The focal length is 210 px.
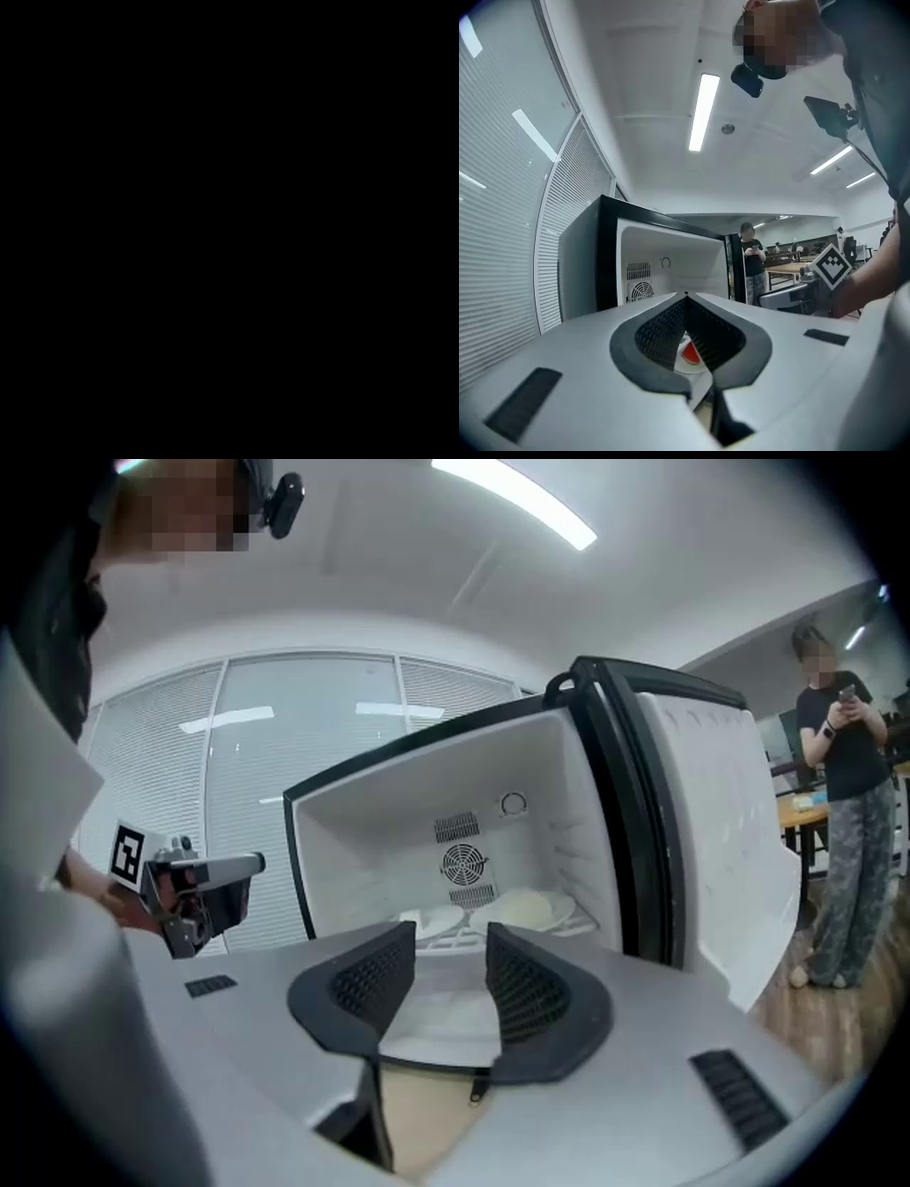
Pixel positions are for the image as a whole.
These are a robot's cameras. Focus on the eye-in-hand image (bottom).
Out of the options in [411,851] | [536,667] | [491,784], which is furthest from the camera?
[536,667]

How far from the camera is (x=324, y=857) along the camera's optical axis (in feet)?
1.011

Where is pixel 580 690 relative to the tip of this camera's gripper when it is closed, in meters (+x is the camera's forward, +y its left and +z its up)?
(0.058, -0.124, 0.175)

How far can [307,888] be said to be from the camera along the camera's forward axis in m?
0.264

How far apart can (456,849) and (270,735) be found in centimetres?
113.1

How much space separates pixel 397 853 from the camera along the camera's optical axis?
461 millimetres

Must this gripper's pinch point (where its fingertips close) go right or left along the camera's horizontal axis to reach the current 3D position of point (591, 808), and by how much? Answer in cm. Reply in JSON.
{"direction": "right", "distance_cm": 14.0}

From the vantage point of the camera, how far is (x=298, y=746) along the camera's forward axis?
912mm

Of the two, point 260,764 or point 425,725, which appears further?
point 425,725

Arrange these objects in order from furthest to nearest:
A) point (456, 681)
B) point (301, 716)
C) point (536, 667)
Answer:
1. point (536, 667)
2. point (456, 681)
3. point (301, 716)

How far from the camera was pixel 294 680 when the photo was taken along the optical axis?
36.67 inches

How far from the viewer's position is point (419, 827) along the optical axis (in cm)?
45.1

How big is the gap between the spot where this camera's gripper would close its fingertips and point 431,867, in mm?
340

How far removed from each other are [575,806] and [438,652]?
5.944 feet

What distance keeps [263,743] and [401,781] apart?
1.079 metres

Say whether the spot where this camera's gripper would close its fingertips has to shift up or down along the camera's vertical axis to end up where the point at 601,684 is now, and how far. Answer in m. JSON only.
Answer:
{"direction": "up", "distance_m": 0.169}

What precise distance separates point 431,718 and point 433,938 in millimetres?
1312

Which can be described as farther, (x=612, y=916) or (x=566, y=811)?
(x=566, y=811)

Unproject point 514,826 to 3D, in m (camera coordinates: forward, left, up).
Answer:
(0.405, -0.114, -0.009)

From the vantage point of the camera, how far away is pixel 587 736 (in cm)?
18.4

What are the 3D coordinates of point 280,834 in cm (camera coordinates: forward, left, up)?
(81.6, 78.3, -6.1)

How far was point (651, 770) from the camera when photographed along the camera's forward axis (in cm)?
12.9

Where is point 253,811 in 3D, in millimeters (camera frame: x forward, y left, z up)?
(770, 915, 49)

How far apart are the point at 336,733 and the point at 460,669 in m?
1.104

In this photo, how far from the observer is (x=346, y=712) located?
105.2 cm

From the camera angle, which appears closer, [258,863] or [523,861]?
[258,863]

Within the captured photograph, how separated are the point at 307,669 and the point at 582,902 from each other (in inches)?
64.09
